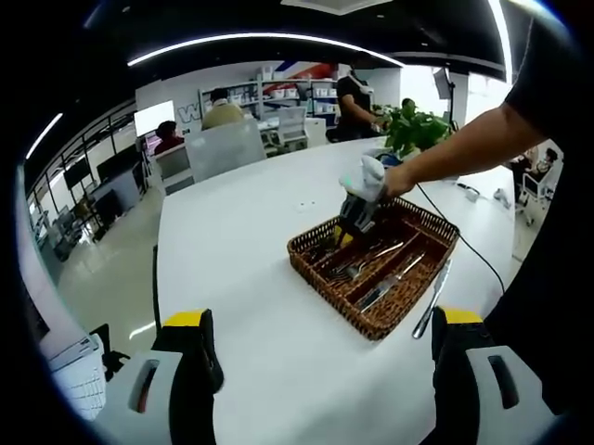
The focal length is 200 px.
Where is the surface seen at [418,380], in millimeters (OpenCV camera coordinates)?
(152, 226, 195)

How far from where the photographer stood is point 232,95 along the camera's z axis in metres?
3.638

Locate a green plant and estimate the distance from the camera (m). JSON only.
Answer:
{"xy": [415, 130], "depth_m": 0.660}

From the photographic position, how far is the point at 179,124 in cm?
330.3

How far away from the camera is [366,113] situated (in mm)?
1333

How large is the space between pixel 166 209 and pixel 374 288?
0.829m

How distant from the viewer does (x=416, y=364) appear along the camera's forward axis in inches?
8.58

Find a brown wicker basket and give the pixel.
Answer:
(376,320)

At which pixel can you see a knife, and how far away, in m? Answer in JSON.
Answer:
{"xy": [432, 301], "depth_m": 0.306}

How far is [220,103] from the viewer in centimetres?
162.3

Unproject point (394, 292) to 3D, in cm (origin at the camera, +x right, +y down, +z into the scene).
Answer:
(14.7, 11.9, 33.1)

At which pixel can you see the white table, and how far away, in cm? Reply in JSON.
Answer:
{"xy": [251, 232], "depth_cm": 50.4}

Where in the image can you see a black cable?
(469,246)

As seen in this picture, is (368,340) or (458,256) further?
(458,256)

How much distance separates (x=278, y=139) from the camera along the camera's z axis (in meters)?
2.530

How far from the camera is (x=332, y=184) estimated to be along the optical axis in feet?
2.368

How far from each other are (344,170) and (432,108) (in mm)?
5137

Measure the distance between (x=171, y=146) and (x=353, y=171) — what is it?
6.555 feet

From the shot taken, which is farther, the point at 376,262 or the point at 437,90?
the point at 437,90

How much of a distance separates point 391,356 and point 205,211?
674 millimetres

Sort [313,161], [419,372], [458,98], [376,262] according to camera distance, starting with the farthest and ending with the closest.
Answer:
[458,98] > [313,161] > [376,262] > [419,372]

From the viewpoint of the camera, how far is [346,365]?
0.771 feet
